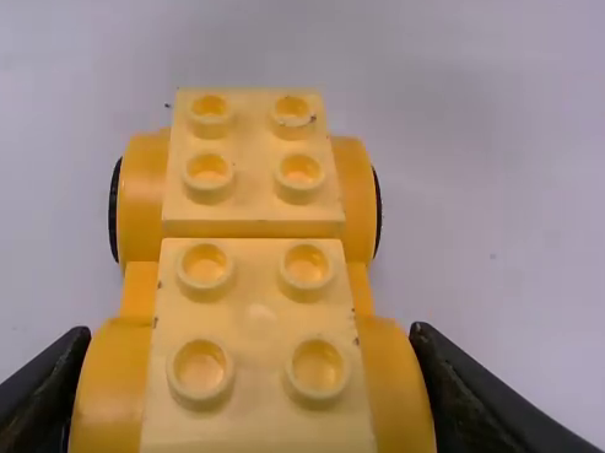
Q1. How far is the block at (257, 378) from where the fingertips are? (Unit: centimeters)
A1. About 2.5 cm straight-line.

